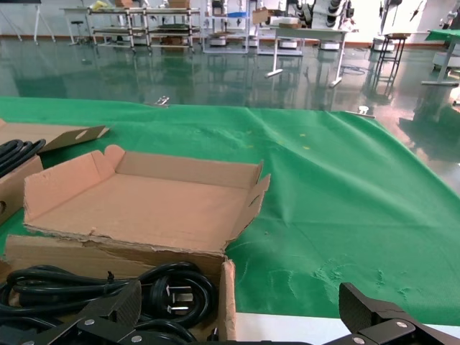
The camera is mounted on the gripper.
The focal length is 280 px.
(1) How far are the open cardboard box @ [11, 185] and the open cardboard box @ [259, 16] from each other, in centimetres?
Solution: 324.6 cm
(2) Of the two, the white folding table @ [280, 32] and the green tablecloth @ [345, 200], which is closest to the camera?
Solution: the green tablecloth
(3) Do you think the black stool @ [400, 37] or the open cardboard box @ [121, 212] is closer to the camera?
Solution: the open cardboard box
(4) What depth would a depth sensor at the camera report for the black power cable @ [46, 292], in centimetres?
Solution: 24.5 cm
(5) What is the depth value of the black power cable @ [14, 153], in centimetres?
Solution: 37.9 cm
